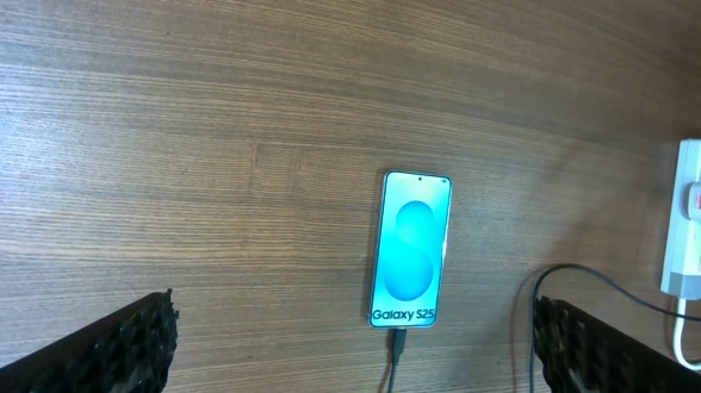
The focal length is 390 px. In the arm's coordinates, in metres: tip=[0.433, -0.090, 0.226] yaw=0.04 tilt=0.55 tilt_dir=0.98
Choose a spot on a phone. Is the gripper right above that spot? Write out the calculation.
Phone: pixel (416, 191)
Going straight down, the gripper lands at: (262, 214)
Error right in the picture ≈ 0.140 m
Error up in the picture ≈ 0.018 m
Picture right, in the arm's axes = (cos(yaw), sin(yaw)) = (cos(0.04), sin(0.04)) = (0.999, 0.040)
Picture up, in the arm's axes = (-sin(yaw), cos(yaw)) = (-0.040, 0.999)
Move = error right × picture right + error up × picture up = 0.140 × (0.999, 0.040) + 0.018 × (-0.040, 0.999) = (0.139, 0.024) m
Goal = tip + move = (0.433, -0.090) + (0.139, 0.024) = (0.572, -0.066) m
Distance to move = √(0.139² + 0.024²) = 0.141 m
Lined up (within 0.02 m)? 0.141 ≥ 0.02, so no
